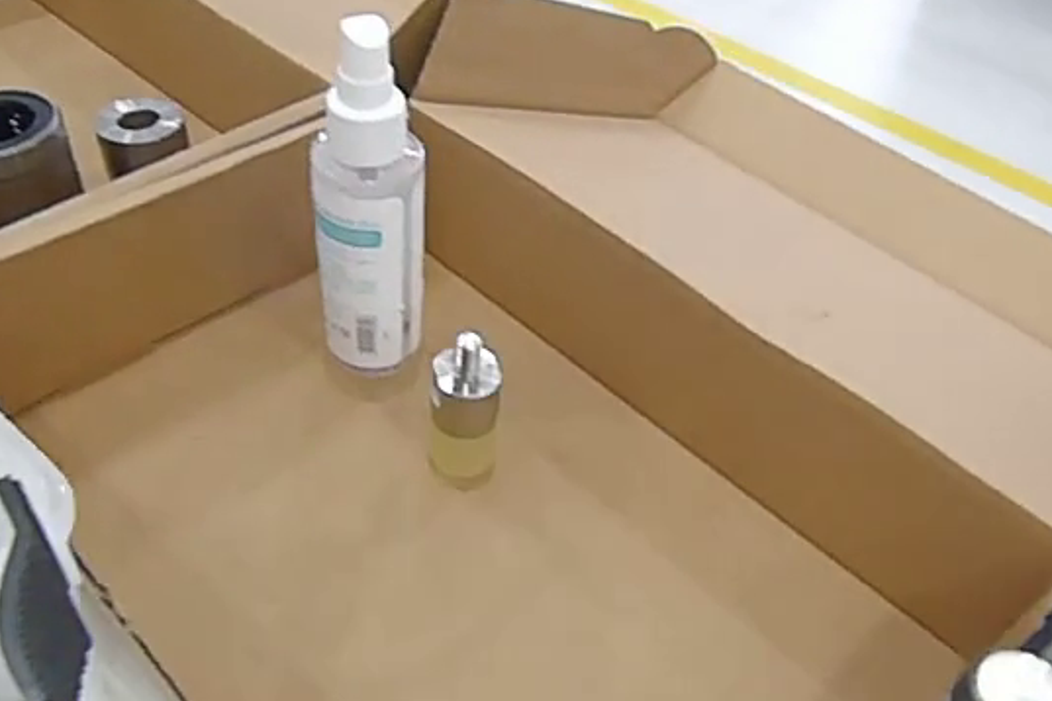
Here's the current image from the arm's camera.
Seen from the wrist camera, is moving the bottle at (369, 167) toward the smaller silver cylinder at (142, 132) a move to the right or to the left?

left

Is the bottle small enough across to fit between gripper fingers set to 1.7 centimeters?

no

